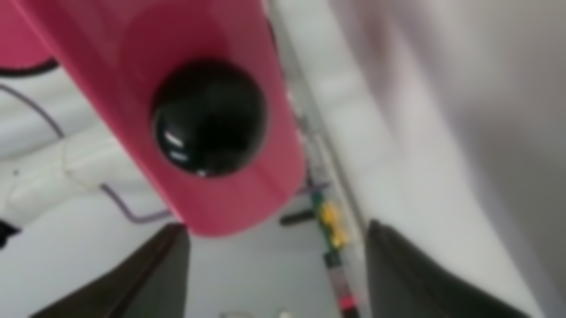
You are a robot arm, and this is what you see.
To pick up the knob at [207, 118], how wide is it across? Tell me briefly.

Side to side, the width of the knob at [207, 118] is about 1.1 in.

